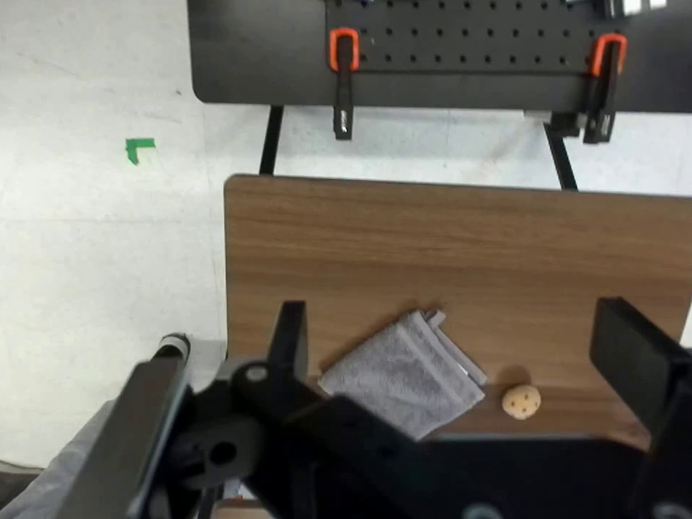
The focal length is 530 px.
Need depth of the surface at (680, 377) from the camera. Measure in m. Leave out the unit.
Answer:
0.119
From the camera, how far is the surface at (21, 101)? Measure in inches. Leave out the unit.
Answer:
53.0
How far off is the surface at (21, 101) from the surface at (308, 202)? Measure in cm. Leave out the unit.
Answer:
106.2
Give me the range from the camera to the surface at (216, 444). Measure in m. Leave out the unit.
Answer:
0.112
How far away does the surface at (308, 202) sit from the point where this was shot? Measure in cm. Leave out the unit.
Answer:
67.4
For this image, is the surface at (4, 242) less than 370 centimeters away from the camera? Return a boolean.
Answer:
True
